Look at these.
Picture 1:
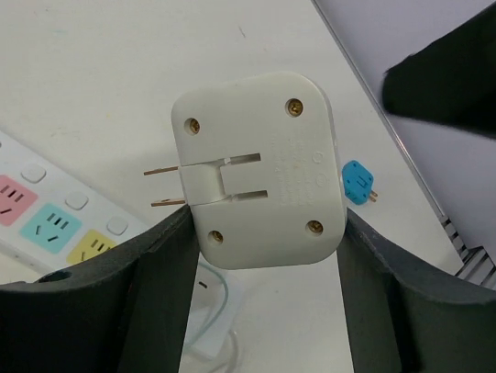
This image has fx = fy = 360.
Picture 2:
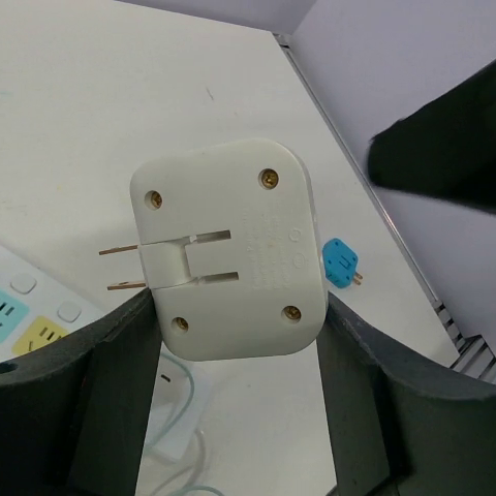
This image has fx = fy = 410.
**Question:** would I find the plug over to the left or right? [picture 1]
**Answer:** right

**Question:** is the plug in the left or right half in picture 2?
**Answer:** right

